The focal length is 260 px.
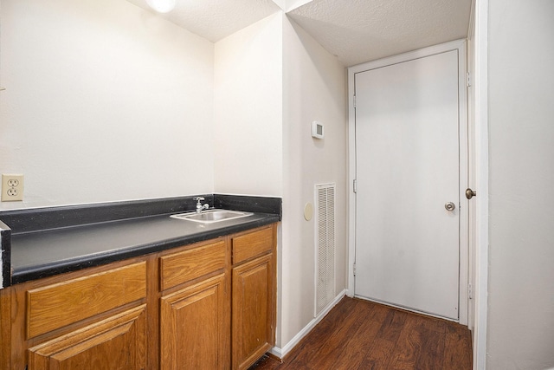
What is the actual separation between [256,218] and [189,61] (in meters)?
1.25

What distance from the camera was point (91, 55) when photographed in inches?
54.8

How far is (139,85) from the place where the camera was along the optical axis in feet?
5.25

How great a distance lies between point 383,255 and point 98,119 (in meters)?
2.39

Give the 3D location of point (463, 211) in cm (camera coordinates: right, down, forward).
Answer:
(146, 21, 204)

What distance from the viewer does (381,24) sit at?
6.04 feet

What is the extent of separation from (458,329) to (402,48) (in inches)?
89.7

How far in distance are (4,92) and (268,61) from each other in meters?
1.35

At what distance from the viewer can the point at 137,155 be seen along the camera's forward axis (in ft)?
5.22

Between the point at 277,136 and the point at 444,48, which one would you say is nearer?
the point at 277,136

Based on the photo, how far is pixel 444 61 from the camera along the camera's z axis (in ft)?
6.90

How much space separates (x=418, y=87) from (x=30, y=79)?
2.57m

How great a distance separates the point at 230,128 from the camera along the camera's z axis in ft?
6.41

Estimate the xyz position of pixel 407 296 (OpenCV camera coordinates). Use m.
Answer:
(1.14, 0.97, 2.26)

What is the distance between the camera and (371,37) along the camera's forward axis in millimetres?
2025

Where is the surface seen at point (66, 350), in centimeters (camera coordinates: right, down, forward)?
(-67, 53, 83)

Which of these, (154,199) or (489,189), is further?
(154,199)

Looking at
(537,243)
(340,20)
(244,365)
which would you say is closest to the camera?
(537,243)

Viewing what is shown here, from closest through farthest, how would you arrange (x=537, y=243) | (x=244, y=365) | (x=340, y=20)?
1. (x=537, y=243)
2. (x=244, y=365)
3. (x=340, y=20)

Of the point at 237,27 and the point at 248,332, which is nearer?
the point at 248,332

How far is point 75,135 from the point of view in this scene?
134 centimetres

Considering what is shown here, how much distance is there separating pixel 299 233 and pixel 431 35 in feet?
5.96

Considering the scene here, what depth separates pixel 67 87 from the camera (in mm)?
1315
